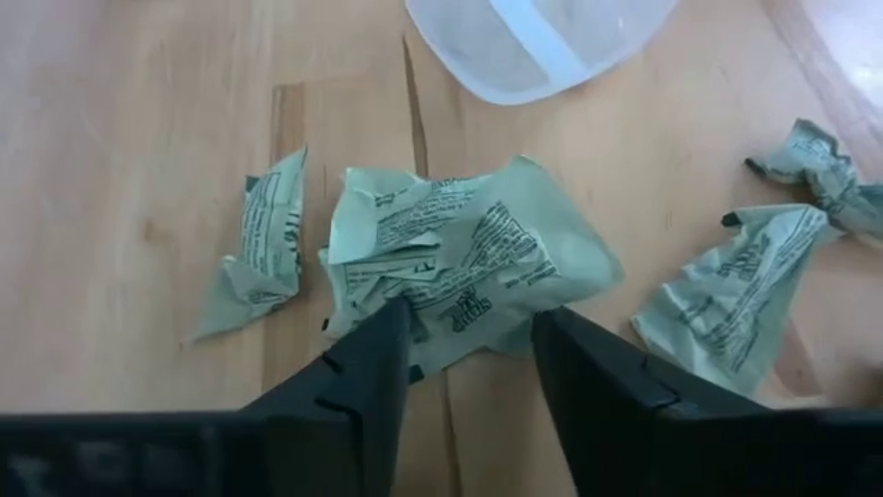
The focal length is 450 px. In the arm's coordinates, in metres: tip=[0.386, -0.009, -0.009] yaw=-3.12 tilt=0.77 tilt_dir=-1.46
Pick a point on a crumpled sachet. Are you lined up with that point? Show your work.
Crumpled sachet: at (475, 256)
Where the gripper would land, going straight down: (480, 323)
Error right in the image ~ -0.001 m
Error up in the image ~ 0.014 m
Image right, in the arm's axes = (cos(yaw), sin(yaw)) = (cos(-3.12), sin(-3.12)) = (-1.000, -0.022)
Image up, in the arm's axes = (-sin(yaw), cos(yaw)) = (0.022, -1.000)
Move = error right * image right + error up * image up = -0.001 * (-1.000, -0.022) + 0.014 * (0.022, -1.000) = (0.001, -0.014) m
Goal = tip + move = (0.386, -0.009) + (0.001, -0.014) = (0.387, -0.023) m
Distance to move = sqrt(0.001**2 + (-0.014)**2) = 0.014 m
Lined up (within 0.02 m)? 0.014 < 0.02, so yes
